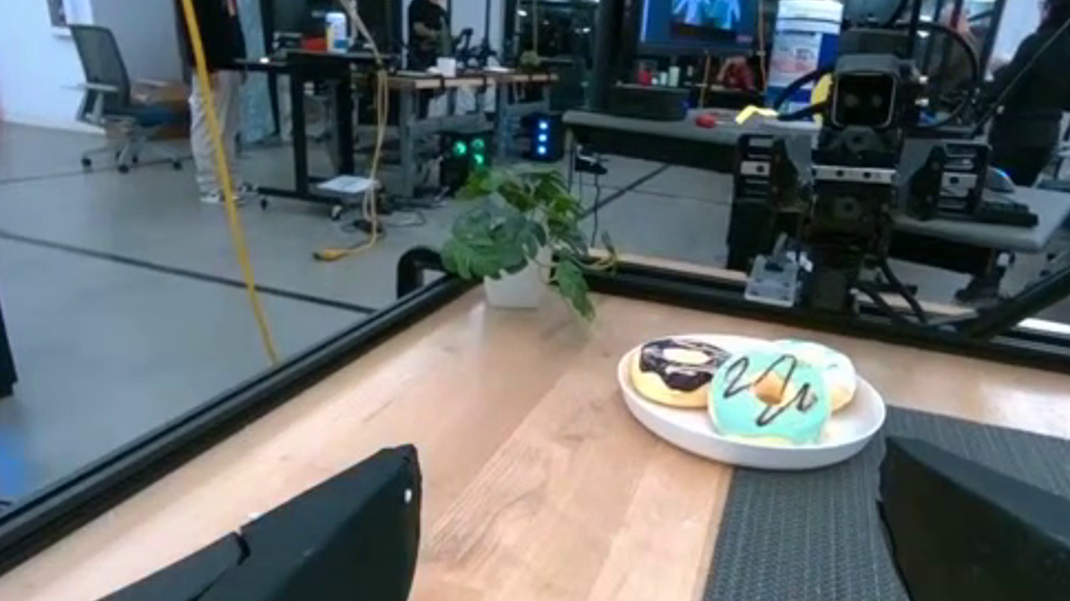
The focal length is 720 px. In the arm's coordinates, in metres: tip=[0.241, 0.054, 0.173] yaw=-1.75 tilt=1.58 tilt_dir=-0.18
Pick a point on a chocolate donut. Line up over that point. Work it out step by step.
Chocolate donut: pixel (677, 361)
Going straight down, the gripper lands: below the image
Offset right in the image ≈ 0.077 m
Offset up in the image ≈ 0.409 m
Image right, in the arm's axes = (cos(yaw), sin(yaw)) = (cos(-1.75), sin(-1.75)) = (-0.178, -0.984)
Image up, in the arm's axes = (-sin(yaw), cos(yaw)) = (0.984, -0.178)
Move = offset right × image right + offset up × image up = 0.077 × (-0.178, -0.984) + 0.409 × (0.984, -0.178) = (0.389, -0.149) m
Goal = tip + move = (0.241, 0.054) + (0.389, -0.149) = (0.630, -0.095) m
Distance to move = √(0.389² + (-0.149)²) = 0.417 m
Lined up before the move (within 0.02 m)? 0.417 ≥ 0.02, so no
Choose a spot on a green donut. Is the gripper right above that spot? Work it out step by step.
Green donut: pixel (772, 401)
Going straight down, the gripper lands: below the image
Offset right in the image ≈ 0.134 m
Offset up in the image ≈ 0.344 m
Image right, in the arm's axes = (cos(yaw), sin(yaw)) = (cos(-1.75), sin(-1.75)) = (-0.178, -0.984)
Image up, in the arm's axes = (-sin(yaw), cos(yaw)) = (0.984, -0.178)
Move = offset right × image right + offset up × image up = 0.134 × (-0.178, -0.984) + 0.344 × (0.984, -0.178) = (0.315, -0.193) m
Goal = tip + move = (0.241, 0.054) + (0.315, -0.193) = (0.556, -0.139) m
Distance to move = √(0.315² + (-0.193)²) = 0.369 m
Lined up (within 0.02 m)? 0.369 ≥ 0.02, so no
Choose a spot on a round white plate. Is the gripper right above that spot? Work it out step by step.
Round white plate: pixel (684, 427)
Going straight down, the gripper lands: below the image
Offset right in the image ≈ 0.073 m
Offset up in the image ≈ 0.327 m
Image right, in the arm's axes = (cos(yaw), sin(yaw)) = (cos(-1.75), sin(-1.75)) = (-0.178, -0.984)
Image up, in the arm's axes = (-sin(yaw), cos(yaw)) = (0.984, -0.178)
Move = offset right × image right + offset up × image up = 0.073 × (-0.178, -0.984) + 0.327 × (0.984, -0.178) = (0.309, -0.130) m
Goal = tip + move = (0.241, 0.054) + (0.309, -0.130) = (0.550, -0.076) m
Distance to move = √(0.309² + (-0.130)²) = 0.335 m
Lined up (within 0.02 m)? 0.335 ≥ 0.02, so no
